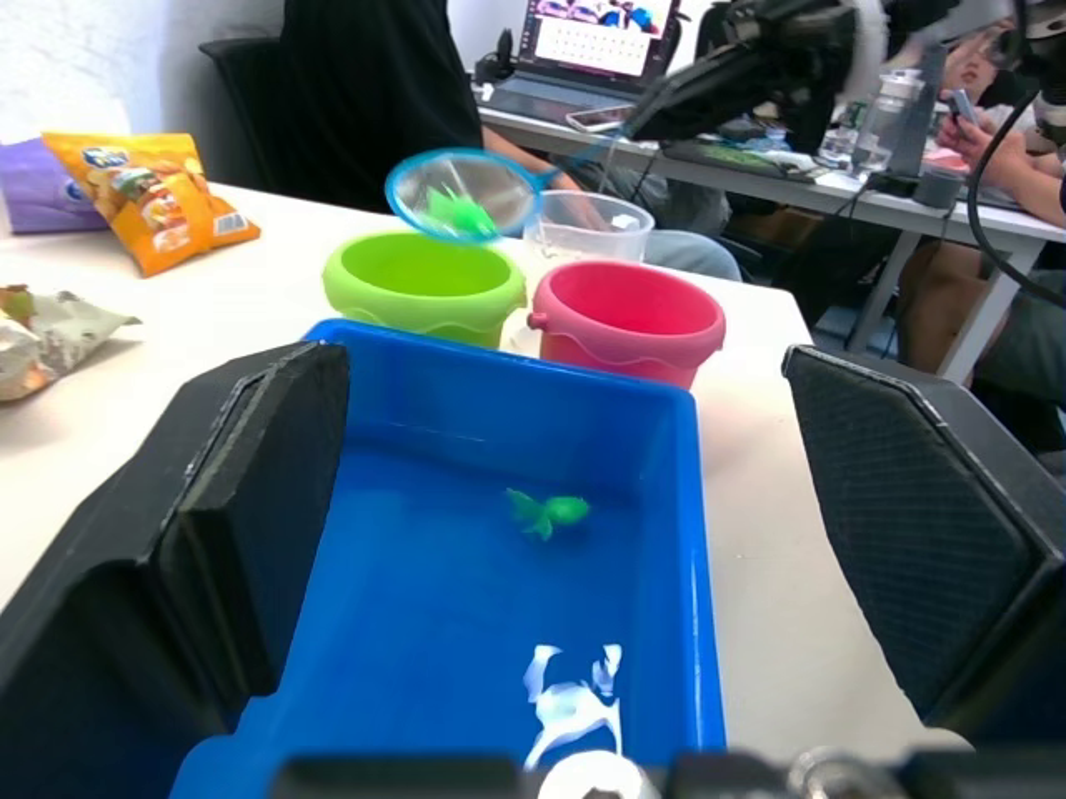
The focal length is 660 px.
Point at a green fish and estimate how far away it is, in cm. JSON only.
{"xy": [560, 508], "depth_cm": 33.0}
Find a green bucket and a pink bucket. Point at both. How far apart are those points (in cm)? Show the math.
Green bucket: pixel (393, 267), depth: about 42.0 cm
Pink bucket: pixel (608, 308), depth: about 43.5 cm
Offset in the image plane: about 14.1 cm
Depth offset = 43.5 - 42.0 = 1.5 cm
Distance = sqrt(offset in the image plane^2 + depth offset^2) = sqrt(14.1^2 + 1.5^2) = 14.2 cm
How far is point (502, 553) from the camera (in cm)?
30.7
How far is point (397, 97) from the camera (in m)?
0.91
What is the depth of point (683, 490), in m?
0.26
